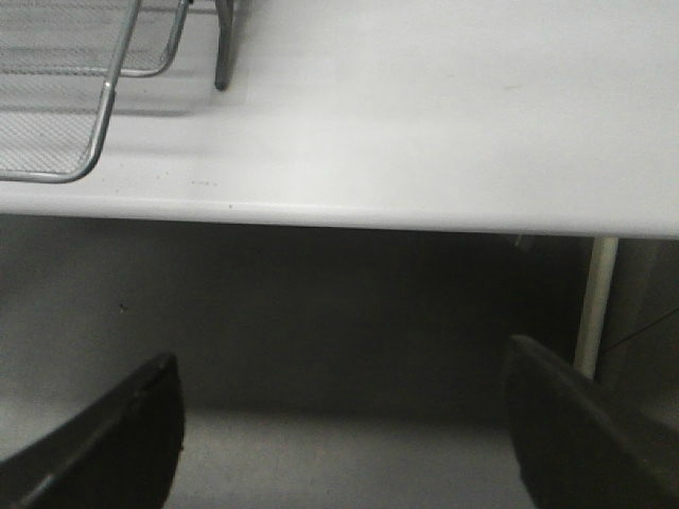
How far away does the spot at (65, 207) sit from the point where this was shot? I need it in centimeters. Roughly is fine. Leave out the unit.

41

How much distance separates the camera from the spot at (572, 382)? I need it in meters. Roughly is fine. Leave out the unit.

0.09

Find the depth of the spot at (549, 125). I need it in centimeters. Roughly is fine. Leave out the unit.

42

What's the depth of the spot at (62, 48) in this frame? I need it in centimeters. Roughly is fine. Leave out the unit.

46

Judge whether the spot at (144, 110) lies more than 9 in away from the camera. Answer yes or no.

yes

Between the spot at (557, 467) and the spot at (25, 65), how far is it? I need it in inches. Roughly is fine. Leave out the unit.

20

